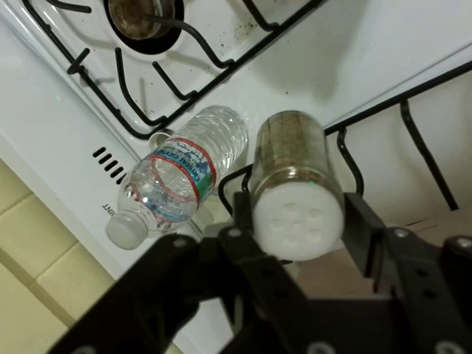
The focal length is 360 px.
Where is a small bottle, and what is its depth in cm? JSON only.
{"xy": [297, 199], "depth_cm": 14.7}
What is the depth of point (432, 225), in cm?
33.4
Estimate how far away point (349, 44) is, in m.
0.329
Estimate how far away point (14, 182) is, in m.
0.433
